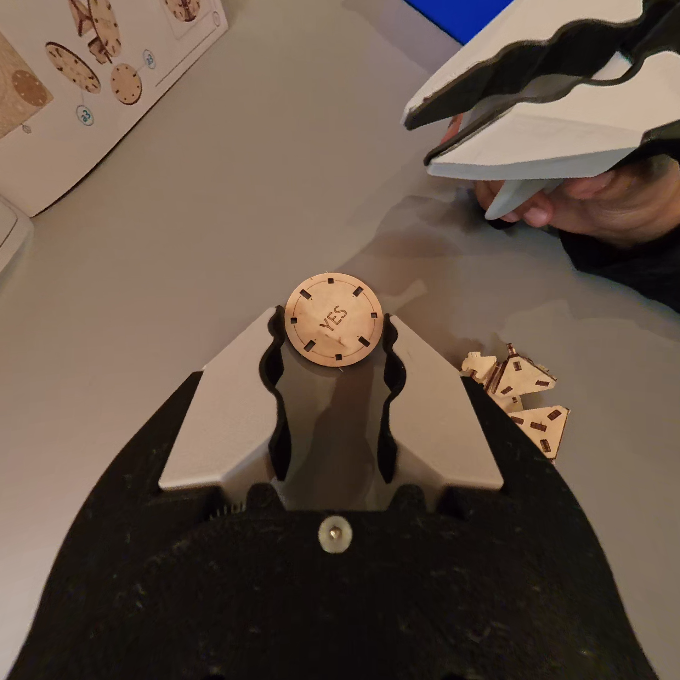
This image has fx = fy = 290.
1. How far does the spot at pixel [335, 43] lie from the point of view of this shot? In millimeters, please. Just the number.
220
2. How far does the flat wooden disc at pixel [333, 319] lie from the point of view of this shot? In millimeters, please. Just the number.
152
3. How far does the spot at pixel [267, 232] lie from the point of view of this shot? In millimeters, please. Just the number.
163
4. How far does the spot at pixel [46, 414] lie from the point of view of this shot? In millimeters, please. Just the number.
115
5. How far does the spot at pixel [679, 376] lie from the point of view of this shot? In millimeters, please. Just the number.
231
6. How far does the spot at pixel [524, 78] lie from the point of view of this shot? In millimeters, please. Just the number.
101
